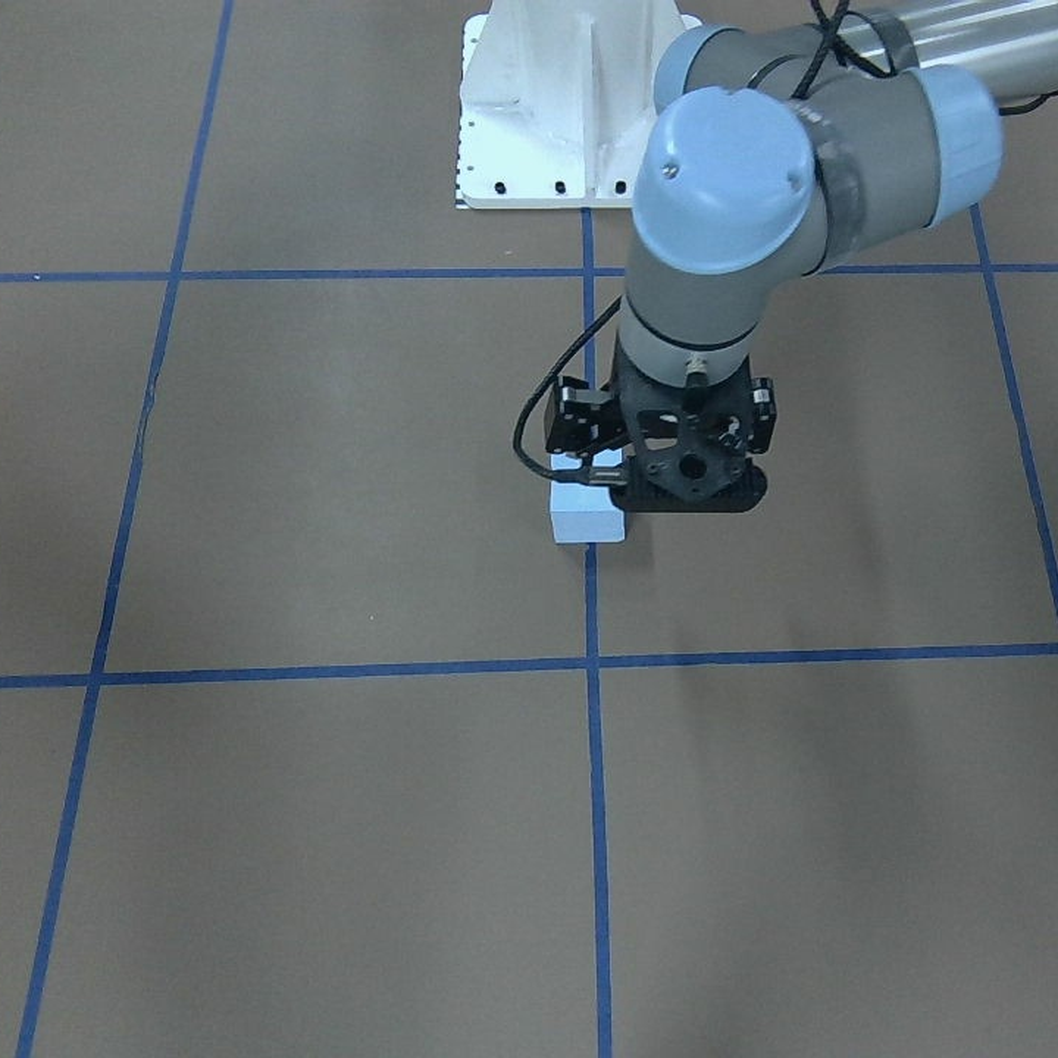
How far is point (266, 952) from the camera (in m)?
0.73
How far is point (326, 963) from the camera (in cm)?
73.2
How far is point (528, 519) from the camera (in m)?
0.89
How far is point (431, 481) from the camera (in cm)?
89.0
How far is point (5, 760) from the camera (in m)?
0.78
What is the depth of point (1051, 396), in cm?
96.7
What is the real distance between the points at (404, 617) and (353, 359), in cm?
26.5
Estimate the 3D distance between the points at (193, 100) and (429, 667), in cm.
68.5
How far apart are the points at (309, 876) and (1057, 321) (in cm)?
84.1
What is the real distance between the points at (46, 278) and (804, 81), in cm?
79.4
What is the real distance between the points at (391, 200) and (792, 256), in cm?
67.2
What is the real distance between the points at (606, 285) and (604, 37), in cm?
22.0
